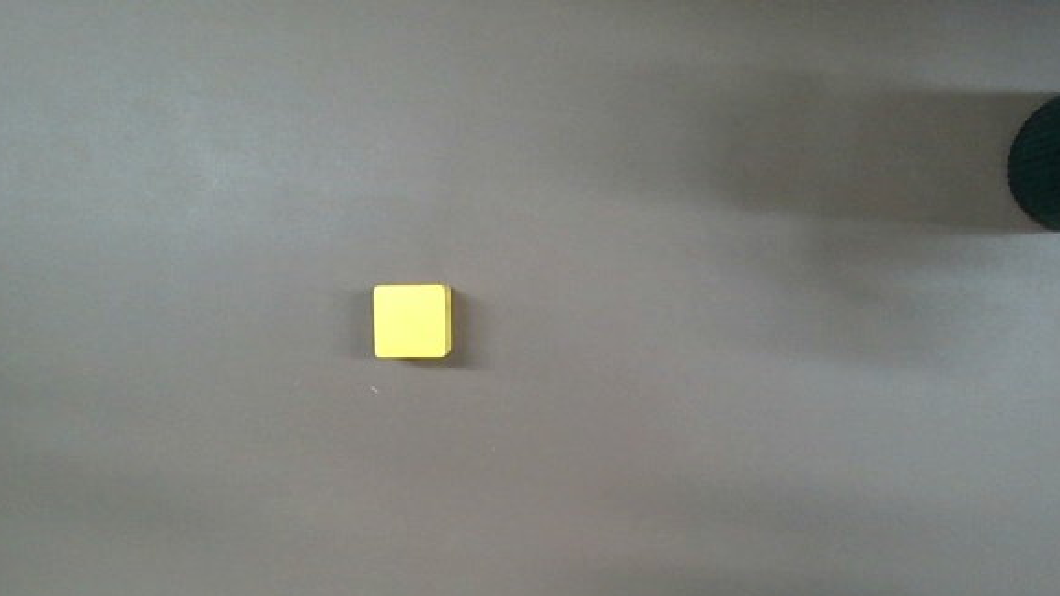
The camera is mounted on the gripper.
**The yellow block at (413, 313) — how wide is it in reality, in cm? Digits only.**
5.2

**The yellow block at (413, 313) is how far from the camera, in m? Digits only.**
0.487

